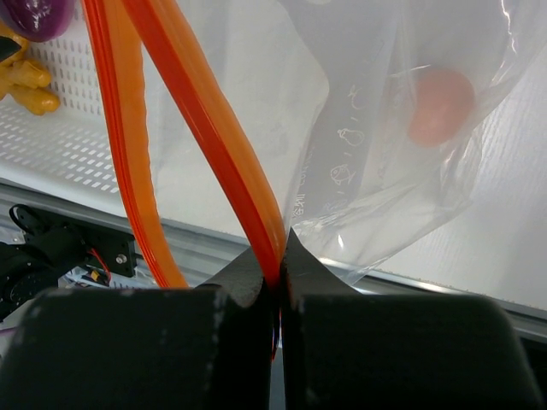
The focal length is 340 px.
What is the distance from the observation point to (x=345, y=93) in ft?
0.98

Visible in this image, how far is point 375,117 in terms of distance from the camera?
30.0 cm

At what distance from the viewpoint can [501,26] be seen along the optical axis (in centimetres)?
24.7

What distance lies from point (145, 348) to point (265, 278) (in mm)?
59

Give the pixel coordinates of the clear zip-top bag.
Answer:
[385,172]

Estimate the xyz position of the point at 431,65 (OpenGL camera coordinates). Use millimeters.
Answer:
(126, 116, -270)

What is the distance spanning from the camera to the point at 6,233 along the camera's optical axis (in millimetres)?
535

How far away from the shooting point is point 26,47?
1.186 ft

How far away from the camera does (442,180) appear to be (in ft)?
0.99

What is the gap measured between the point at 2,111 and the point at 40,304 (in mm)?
497

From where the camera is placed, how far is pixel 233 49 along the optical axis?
314 millimetres

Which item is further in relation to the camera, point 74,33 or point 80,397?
point 74,33

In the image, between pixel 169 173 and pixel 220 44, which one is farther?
pixel 169 173

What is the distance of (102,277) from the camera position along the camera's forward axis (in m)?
0.50

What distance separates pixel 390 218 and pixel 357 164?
6.4 centimetres

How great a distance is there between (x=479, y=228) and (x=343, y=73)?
0.19m

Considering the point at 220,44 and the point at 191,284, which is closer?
the point at 220,44

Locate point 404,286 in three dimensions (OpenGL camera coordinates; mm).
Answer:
(137, -86, -359)
